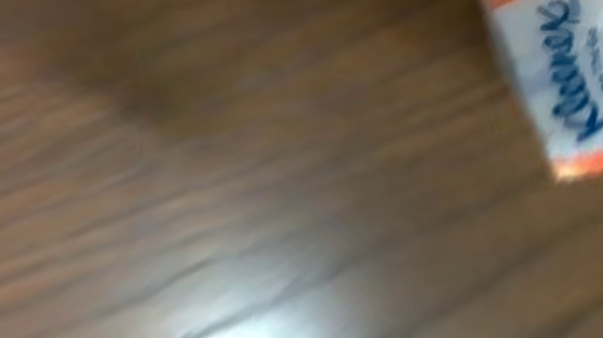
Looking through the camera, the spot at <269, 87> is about 14.2 cm away.
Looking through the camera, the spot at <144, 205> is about 14.9 cm away.
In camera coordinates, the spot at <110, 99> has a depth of 14.3 cm.
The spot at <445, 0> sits 13.6 cm from the camera.
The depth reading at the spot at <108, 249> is 15.2 cm.
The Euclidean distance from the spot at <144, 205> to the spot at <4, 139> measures 3.5 cm.
